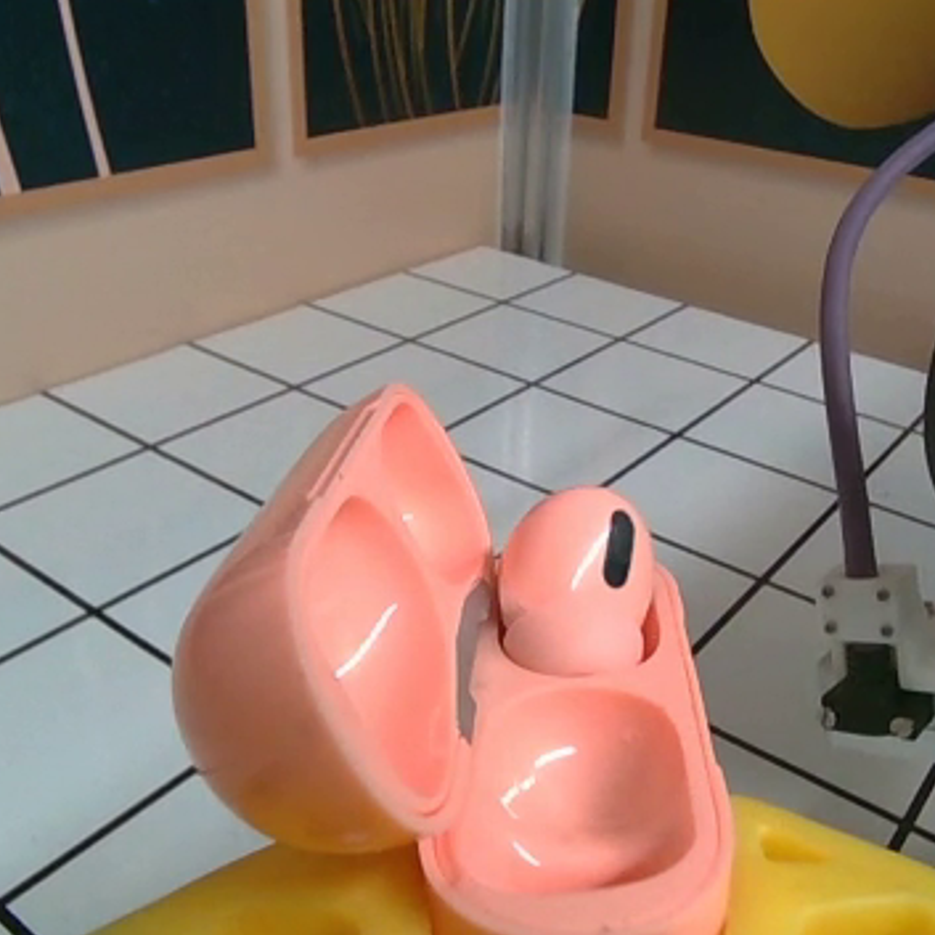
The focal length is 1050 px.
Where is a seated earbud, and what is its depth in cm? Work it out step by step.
Location: (568, 584)
Endpoints: (499, 581), (652, 581)
Size in pixels = 652 − 499 = 153 px
Physical size ≈ 1.5 cm
Depth = focal length × physical size ÷ size in pixels = 1050 × 1.5 ÷ 153 = 10.3 cm
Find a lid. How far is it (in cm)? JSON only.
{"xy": [327, 655], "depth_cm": 6.5}
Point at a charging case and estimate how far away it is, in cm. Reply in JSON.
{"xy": [552, 817], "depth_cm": 7.7}
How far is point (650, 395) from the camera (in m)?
0.633
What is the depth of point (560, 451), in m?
0.564
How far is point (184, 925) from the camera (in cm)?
6.8
